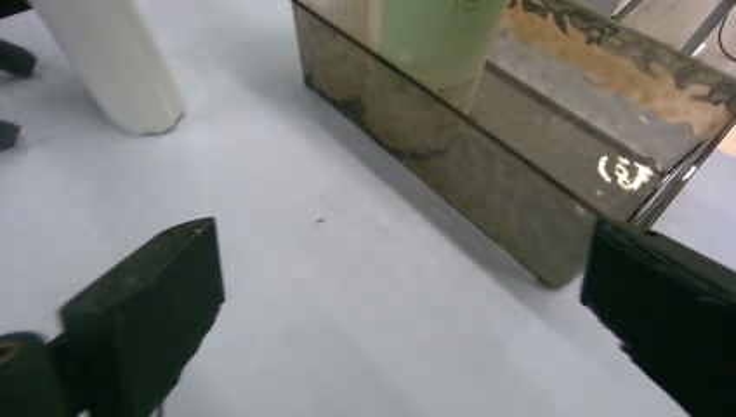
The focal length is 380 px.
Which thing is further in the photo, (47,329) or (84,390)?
(47,329)

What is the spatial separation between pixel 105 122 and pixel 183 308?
0.976ft

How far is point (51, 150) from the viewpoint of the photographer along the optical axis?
28.1 centimetres

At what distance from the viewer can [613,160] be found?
0.937 feet

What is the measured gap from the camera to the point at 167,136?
0.290 meters

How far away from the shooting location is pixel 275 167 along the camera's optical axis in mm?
276

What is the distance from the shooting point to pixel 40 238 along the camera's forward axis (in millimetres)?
241

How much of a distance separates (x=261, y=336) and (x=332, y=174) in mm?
120

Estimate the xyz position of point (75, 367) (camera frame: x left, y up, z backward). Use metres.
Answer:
(0.043, -0.024, -0.055)

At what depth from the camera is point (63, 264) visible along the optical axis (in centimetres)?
23.2

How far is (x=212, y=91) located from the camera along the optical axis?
0.318m

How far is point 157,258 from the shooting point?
0.221 ft

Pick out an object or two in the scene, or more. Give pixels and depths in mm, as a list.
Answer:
- green bottle (434,33): 198 mm
- basket wall (469,164): 217 mm

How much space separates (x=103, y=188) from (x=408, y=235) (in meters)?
0.215

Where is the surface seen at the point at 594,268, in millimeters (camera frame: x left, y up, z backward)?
(-50, -13, -82)

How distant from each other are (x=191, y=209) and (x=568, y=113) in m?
0.302

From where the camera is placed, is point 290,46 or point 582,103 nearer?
point 582,103
